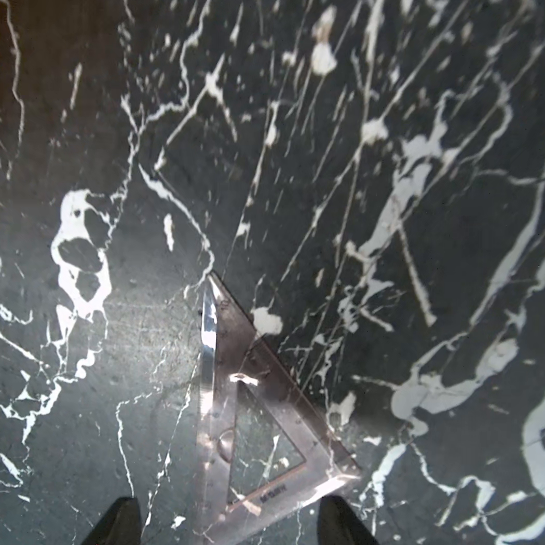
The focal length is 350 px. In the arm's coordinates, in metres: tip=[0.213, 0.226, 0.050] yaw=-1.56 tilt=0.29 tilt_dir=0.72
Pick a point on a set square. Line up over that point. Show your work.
Set square: at (214, 387)
Where the gripper would land: (253, 432)
Error right in the image ≈ -0.015 m
Error up in the image ≈ 0.016 m
Image right, in the arm's axes = (cos(yaw), sin(yaw)) = (cos(-1.56), sin(-1.56)) = (0.011, -1.000)
Image up, in the arm's axes = (-sin(yaw), cos(yaw)) = (1.000, 0.011)
Move = error right × image right + error up × image up = -0.015 × (0.011, -1.000) + 0.016 × (1.000, 0.011) = (0.016, 0.015) m
New position = tip + move = (0.213, 0.226) + (0.016, 0.015) = (0.229, 0.241) m
Length of the move = √(0.016² + 0.015²) = 0.022 m
Lined up before moving (within 0.02 m)? 0.022 ≥ 0.02, so no
